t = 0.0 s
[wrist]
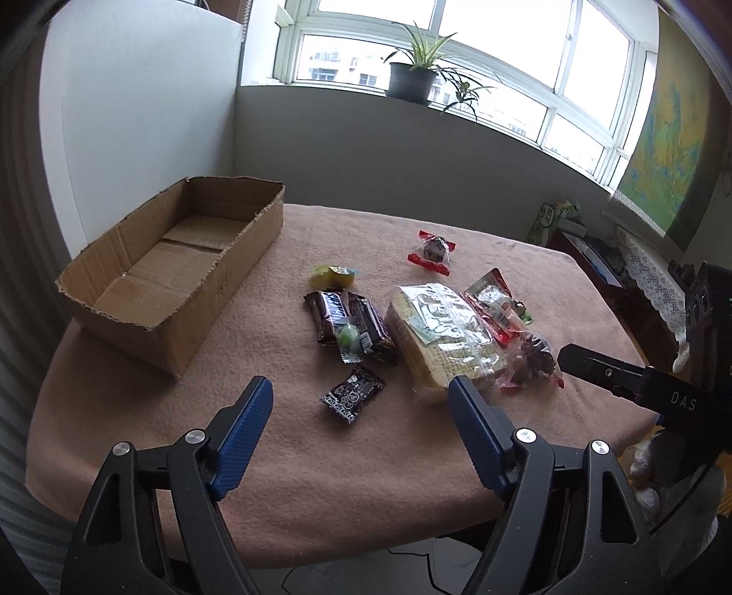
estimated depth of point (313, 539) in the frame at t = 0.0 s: 5 inches
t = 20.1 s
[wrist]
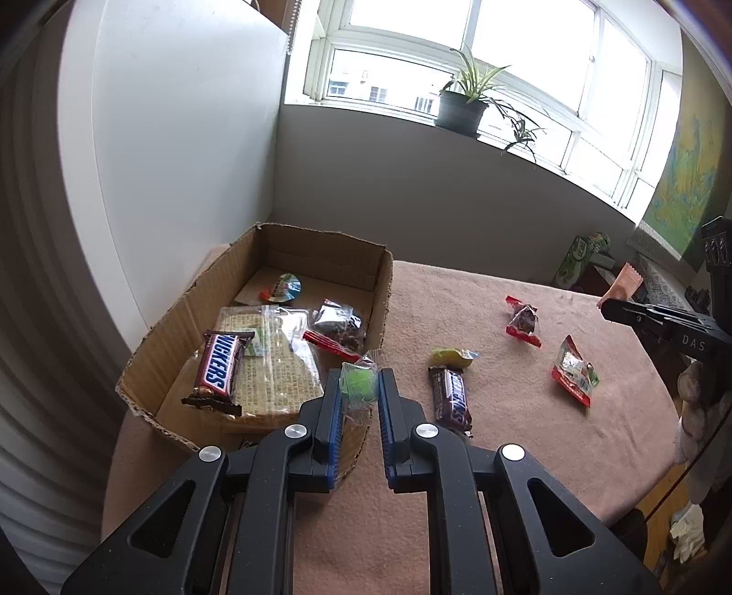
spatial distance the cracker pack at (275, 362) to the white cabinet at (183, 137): 11 inches
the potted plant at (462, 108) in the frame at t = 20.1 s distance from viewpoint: 24 inches
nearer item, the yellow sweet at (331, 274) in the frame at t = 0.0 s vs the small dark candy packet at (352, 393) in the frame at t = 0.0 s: The small dark candy packet
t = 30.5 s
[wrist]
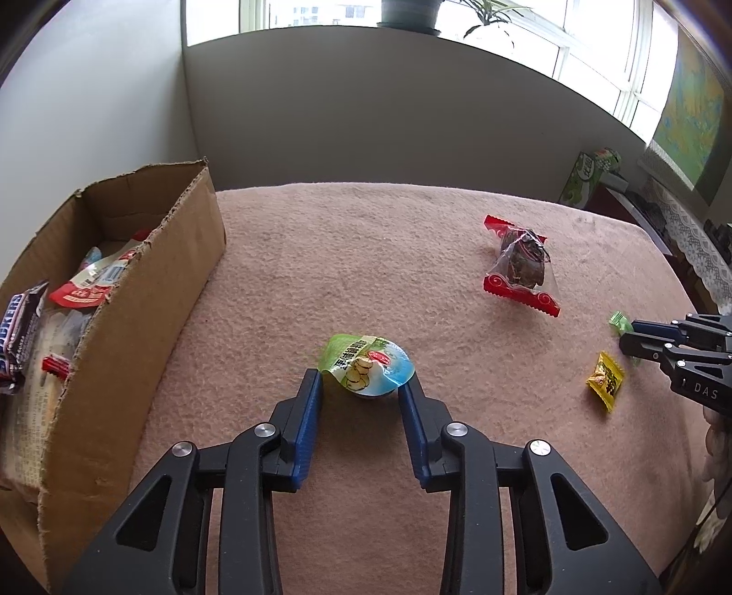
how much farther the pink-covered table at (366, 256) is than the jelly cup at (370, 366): 3 inches
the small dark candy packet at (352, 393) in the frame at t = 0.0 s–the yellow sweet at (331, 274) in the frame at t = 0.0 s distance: 5 inches
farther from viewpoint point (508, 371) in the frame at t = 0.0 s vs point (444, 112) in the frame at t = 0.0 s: Point (444, 112) in the frame at t = 0.0 s
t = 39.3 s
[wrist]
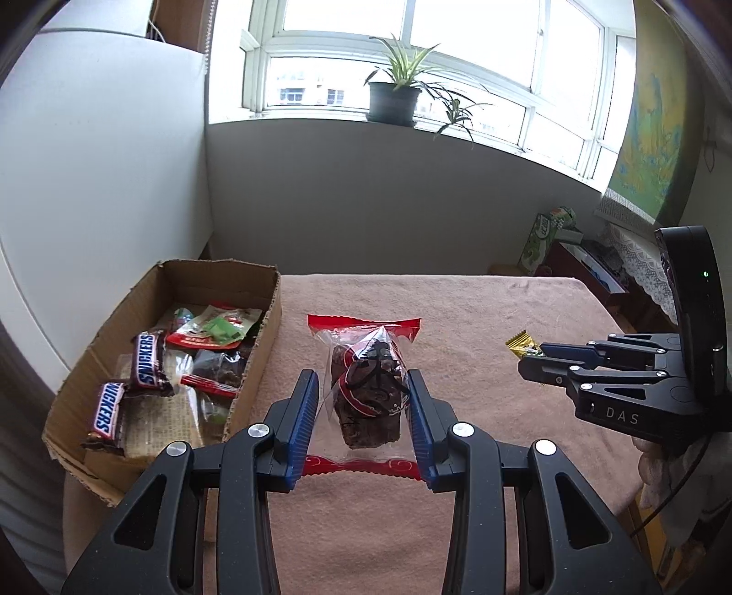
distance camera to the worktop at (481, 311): 14 inches
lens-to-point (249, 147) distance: 24 inches
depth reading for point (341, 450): 4 inches
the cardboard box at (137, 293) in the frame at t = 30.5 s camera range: 3 inches
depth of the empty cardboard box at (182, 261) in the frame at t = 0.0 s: 11 inches
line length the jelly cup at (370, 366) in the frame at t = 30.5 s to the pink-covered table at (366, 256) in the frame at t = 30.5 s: 4 inches
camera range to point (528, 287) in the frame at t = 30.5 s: 6 inches
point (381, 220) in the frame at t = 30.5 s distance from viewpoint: 8 inches
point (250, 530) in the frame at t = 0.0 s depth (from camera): 5 inches
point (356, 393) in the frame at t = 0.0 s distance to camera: 8 inches
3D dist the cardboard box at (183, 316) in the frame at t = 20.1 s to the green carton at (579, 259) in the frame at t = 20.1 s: 47 inches
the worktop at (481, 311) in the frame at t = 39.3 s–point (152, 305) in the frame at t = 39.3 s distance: 17 inches
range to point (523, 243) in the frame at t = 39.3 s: 38 inches
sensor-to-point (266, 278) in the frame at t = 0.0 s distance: 11 inches
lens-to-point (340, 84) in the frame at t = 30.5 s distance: 19 inches
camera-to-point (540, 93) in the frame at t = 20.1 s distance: 40 inches
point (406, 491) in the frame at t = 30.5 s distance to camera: 4 inches
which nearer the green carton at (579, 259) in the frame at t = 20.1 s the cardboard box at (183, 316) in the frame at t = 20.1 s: The cardboard box
